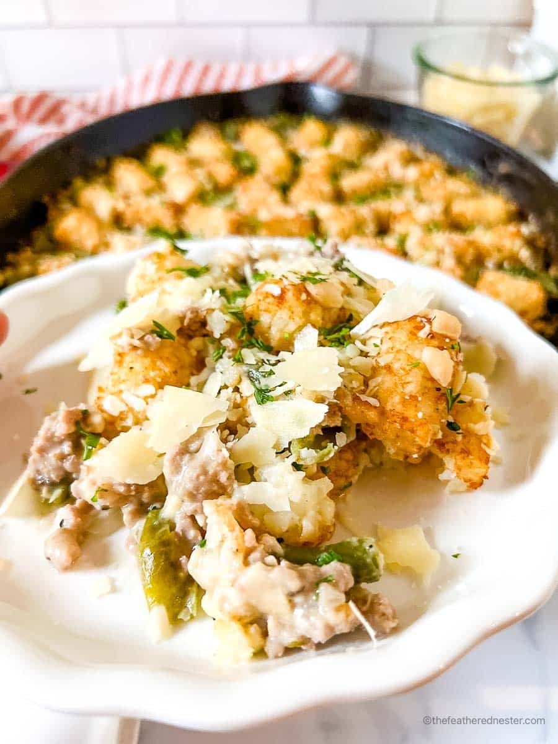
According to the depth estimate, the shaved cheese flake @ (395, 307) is 26 centimeters from the camera.
